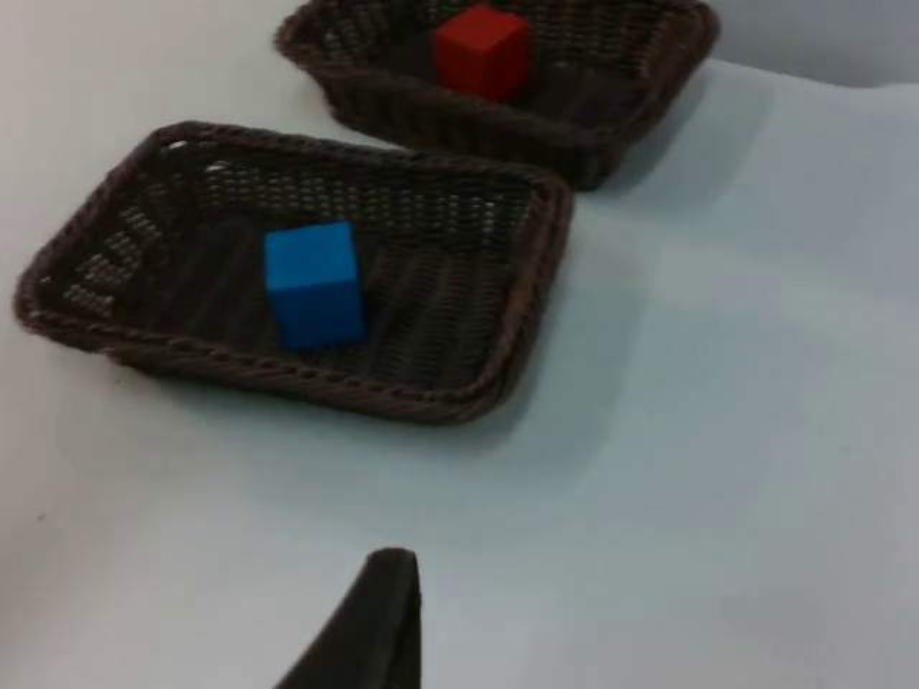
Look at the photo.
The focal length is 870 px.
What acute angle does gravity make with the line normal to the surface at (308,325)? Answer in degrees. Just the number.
90
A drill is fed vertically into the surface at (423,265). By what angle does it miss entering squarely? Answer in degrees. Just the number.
2
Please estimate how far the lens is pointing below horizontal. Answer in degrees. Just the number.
47
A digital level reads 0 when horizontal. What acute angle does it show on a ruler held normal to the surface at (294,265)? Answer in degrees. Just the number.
89
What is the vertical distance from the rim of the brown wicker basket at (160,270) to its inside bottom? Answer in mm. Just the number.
52
